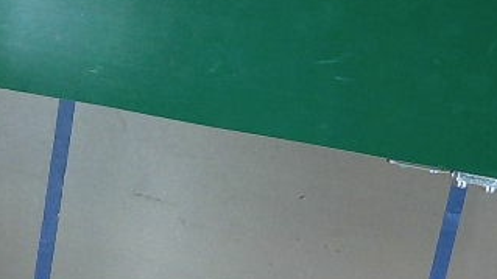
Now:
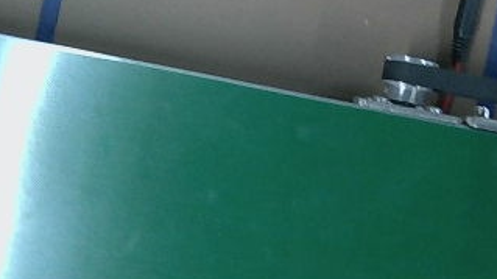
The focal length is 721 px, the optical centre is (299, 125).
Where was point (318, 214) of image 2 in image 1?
out of view
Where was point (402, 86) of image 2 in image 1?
out of view
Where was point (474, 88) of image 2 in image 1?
out of view
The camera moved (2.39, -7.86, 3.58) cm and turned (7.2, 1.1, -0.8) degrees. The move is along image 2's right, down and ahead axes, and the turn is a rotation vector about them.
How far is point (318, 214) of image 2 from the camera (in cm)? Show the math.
Same point in image 1: out of view, so can't triangulate
Estimated depth: about 32.4 cm
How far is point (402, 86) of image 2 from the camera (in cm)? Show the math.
Same point in image 1: out of view, so can't triangulate
Estimated depth: about 34.6 cm
